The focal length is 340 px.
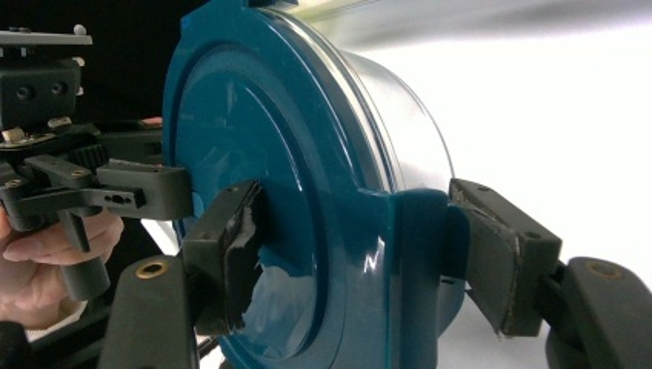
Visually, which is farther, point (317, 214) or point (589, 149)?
point (589, 149)

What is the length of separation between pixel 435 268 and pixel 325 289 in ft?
0.09

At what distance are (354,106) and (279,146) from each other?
0.02 m

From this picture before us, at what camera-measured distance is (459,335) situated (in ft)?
0.50

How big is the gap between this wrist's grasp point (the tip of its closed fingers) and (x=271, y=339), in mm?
56

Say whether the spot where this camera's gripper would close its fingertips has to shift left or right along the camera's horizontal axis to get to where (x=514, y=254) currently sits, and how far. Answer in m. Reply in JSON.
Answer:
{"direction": "right", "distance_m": 0.029}

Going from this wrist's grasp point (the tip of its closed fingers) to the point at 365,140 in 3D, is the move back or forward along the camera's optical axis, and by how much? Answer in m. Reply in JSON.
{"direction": "back", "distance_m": 0.036}

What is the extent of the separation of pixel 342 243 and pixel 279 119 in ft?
0.12

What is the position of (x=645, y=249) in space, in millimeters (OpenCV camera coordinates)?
(115, 24, 120)

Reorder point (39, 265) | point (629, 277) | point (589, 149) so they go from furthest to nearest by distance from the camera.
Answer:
point (39, 265), point (589, 149), point (629, 277)

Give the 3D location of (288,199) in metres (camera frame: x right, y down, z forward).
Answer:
(-0.010, 0.004, 0.089)

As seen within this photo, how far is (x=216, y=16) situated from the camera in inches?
4.14

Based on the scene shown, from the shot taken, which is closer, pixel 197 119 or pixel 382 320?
pixel 382 320

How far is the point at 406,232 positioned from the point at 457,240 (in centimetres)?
2.2

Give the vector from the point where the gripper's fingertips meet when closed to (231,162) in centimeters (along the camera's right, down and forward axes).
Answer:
(-4.3, -1.5, 1.0)

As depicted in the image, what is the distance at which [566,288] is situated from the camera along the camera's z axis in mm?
61

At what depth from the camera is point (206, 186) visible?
0.513ft

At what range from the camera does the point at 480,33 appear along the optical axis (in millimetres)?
195

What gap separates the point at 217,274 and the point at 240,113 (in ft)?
0.18

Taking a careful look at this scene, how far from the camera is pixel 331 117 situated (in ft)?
0.24

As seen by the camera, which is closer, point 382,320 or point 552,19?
point 382,320

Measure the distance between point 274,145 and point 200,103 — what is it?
65 millimetres

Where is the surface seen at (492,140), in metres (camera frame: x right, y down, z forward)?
(0.086, -0.022, 0.171)

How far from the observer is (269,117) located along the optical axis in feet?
0.30

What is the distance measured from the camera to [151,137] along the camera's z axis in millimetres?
211

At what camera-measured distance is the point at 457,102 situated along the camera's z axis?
192 mm

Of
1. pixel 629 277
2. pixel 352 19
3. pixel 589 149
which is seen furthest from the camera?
pixel 352 19
